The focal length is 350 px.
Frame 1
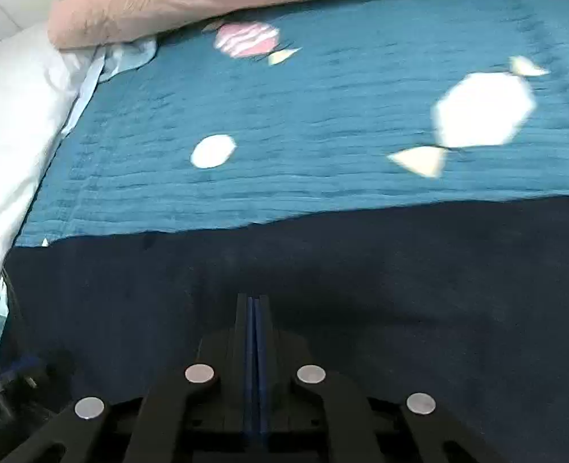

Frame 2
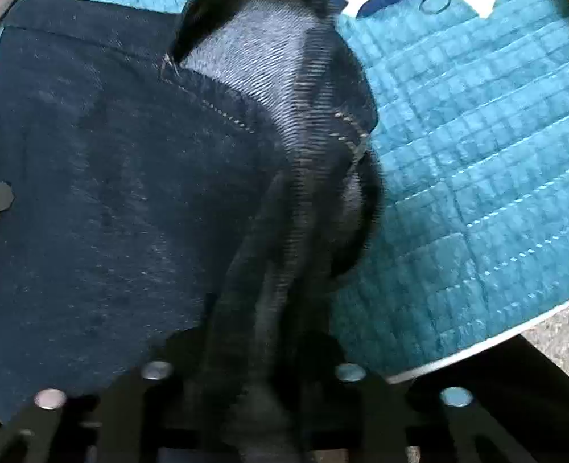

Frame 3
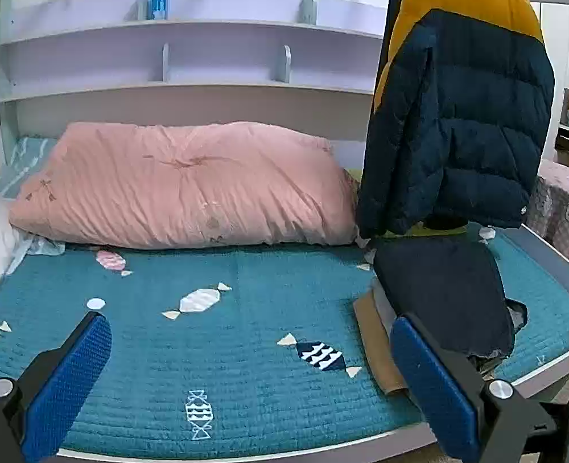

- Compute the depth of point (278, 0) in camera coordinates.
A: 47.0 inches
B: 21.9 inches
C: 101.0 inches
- A
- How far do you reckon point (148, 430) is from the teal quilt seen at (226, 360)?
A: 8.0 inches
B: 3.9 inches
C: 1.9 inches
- A
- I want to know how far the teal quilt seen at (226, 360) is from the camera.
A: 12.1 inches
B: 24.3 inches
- B
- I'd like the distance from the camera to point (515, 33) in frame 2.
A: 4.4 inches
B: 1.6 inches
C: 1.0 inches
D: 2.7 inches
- A
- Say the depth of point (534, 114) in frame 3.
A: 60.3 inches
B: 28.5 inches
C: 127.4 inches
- B
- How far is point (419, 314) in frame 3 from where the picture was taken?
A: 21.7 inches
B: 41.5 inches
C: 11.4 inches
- A
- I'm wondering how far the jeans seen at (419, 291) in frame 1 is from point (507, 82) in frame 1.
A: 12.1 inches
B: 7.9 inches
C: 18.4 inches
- B
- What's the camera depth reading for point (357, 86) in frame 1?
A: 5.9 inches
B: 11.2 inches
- B
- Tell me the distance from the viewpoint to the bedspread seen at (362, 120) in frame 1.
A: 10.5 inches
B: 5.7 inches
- A
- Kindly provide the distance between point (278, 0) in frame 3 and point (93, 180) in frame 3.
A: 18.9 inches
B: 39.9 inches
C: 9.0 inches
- B
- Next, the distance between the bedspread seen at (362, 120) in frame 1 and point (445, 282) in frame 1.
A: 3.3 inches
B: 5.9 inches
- B
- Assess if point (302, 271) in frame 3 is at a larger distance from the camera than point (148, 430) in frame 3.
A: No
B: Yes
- B
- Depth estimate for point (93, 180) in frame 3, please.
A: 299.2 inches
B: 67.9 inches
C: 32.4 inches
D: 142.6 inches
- C
